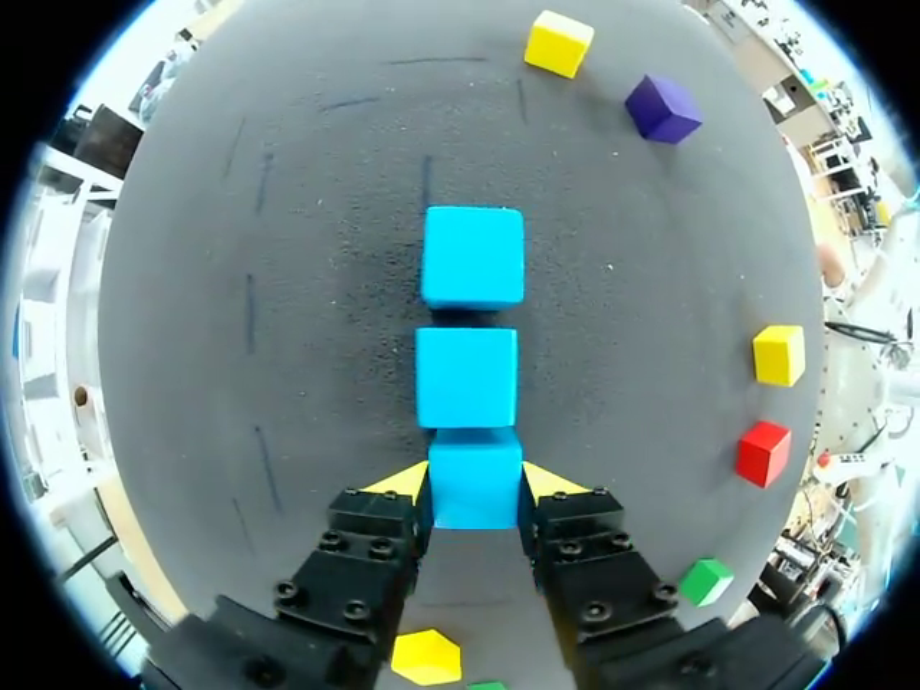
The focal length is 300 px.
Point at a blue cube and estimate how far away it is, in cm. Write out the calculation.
Position in the image: (475, 245)
Edge pixels: (423, 258), (523, 258)
Span in pixels = 523 - 423 = 100 px
Actual span: about 3.0 cm
Distance = focal length * actual span / span in pixels = 300 * 3.0 / 100 = 9.0 cm
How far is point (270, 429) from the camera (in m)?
0.113
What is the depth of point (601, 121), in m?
0.118
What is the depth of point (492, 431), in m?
0.106
